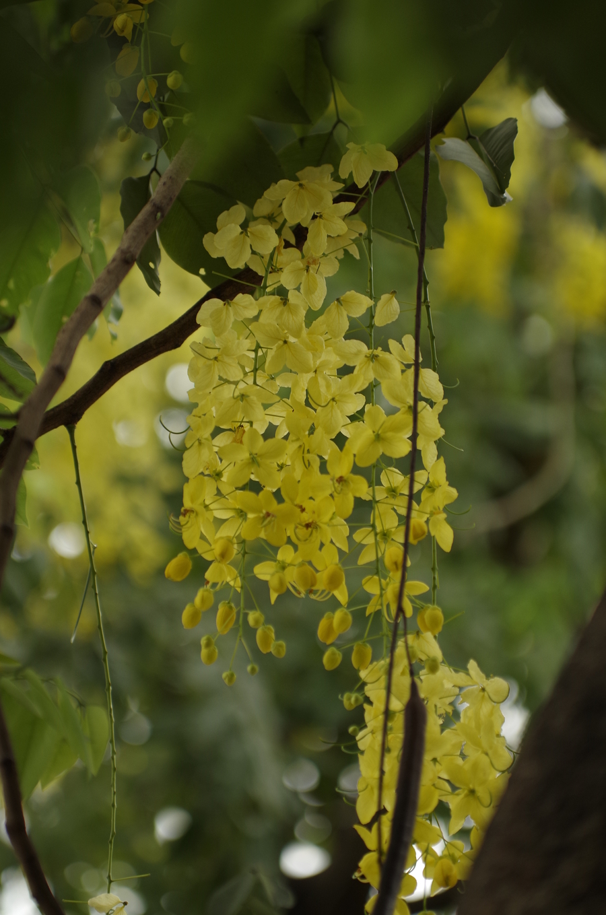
Of the yellow flower at <366, 161> and pixel <561, 0>, the one farther from the camera is the yellow flower at <366, 161>.
The straight-line distance between pixel <219, 89> and the drooping stem at <102, 641> is 467 mm.
The small green leaflet at <129, 212> and pixel <265, 321> differ in depth, and the closer of them is pixel <265, 321>.
Measured from the camera, the farther of the drooping stem at <102, 641> and pixel <219, 89> is the drooping stem at <102, 641>.
Between the yellow flower at <366, 161> and the small green leaflet at <129, 212>, the distance is 254 mm.
Pixel <205, 1> has a depth from the camera of 450 mm.
The 3D distance between pixel <561, 0> and pixel <265, 321> comes to 351 mm.
